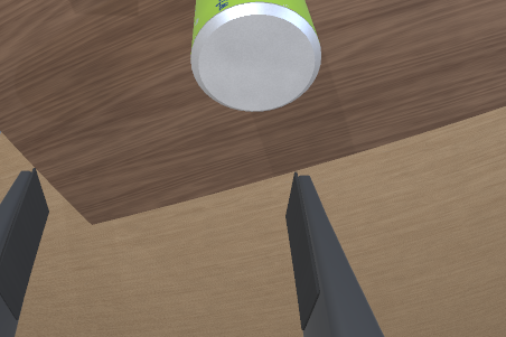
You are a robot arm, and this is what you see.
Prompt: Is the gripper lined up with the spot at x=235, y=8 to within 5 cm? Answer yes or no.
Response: yes

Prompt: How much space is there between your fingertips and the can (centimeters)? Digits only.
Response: 11.4

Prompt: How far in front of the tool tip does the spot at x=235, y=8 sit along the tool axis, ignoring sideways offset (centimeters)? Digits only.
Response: 11.2

